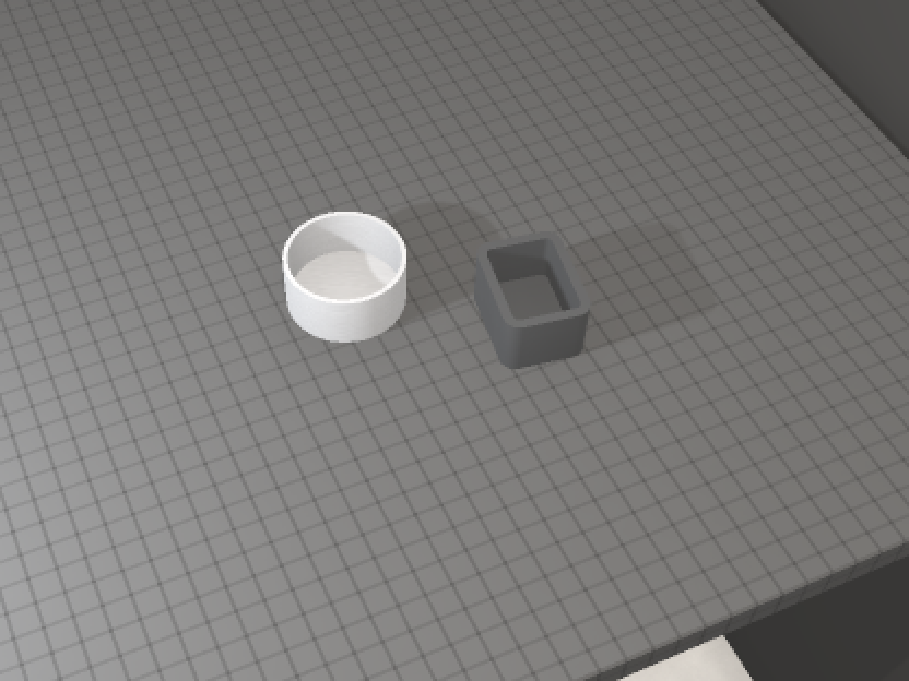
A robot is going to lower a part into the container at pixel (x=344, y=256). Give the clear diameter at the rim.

3.4 in

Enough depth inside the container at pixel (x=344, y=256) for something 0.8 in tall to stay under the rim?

yes

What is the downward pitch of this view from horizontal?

51°

